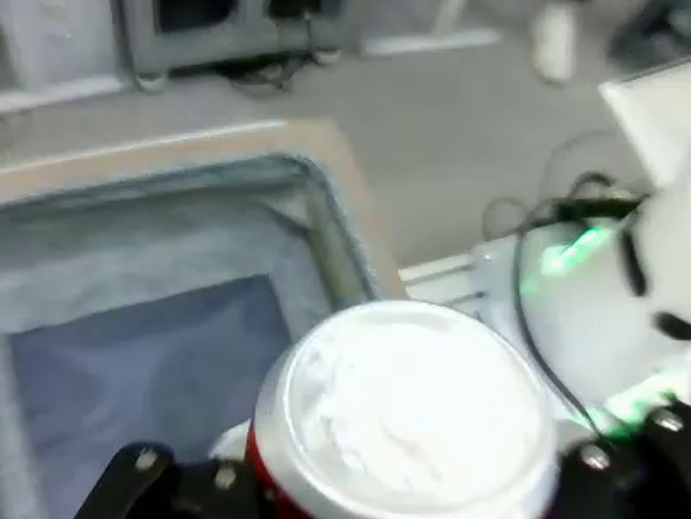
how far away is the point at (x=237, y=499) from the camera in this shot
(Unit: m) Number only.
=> 0.097
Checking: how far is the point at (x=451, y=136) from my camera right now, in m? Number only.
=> 1.664
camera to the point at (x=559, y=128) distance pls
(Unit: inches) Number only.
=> 70.0
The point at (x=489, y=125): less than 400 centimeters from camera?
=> yes
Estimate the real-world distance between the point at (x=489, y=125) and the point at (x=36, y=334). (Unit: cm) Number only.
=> 157.5
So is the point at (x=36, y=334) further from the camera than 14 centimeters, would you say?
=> yes
